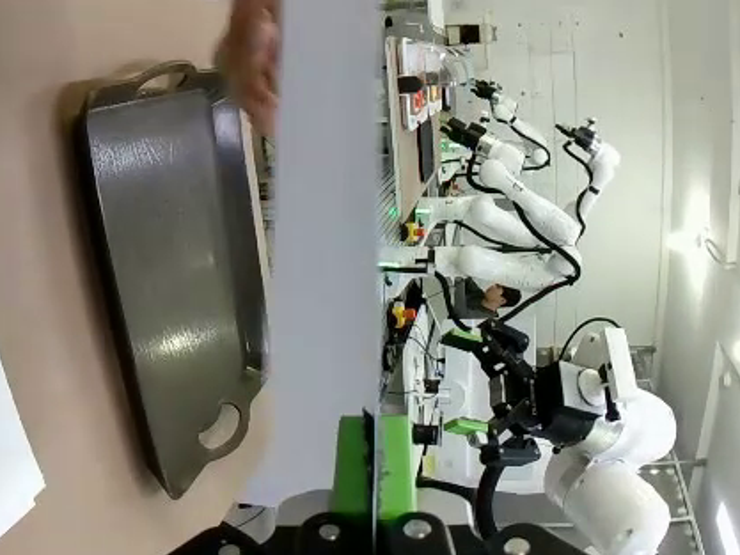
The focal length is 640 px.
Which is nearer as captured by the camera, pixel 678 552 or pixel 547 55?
pixel 678 552

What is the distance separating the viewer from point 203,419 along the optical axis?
68.5 centimetres

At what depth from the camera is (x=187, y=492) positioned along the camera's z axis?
65.1 cm

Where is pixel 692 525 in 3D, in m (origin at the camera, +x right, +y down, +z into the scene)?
(2.244, 1.738, 3.847)

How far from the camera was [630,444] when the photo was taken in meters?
0.687

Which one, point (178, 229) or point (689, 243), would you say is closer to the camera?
point (178, 229)

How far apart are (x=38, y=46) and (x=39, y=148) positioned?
0.079 m

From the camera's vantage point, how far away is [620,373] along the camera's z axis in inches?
23.79

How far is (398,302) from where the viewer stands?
96.10 inches

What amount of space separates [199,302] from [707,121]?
4325mm

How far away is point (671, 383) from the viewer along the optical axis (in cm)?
486.1

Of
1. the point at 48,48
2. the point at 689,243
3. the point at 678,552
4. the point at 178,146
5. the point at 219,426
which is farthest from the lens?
the point at 689,243

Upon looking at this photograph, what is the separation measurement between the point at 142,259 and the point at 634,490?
1.895 ft

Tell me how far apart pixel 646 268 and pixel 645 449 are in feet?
15.650

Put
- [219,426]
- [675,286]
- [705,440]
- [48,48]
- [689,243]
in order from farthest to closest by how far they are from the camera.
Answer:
[675,286]
[689,243]
[705,440]
[219,426]
[48,48]

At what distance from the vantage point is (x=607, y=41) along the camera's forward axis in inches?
179.16

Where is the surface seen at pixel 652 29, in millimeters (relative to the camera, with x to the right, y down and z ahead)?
(2225, -1928, 4442)

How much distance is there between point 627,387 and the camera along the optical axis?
0.610 metres

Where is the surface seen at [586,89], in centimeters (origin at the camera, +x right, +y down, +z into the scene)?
(171.0, -146.8, 471.1)

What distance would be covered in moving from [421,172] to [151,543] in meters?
1.951

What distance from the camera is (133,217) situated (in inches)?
21.83

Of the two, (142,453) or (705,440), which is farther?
(705,440)

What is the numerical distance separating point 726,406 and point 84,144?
13.914 ft
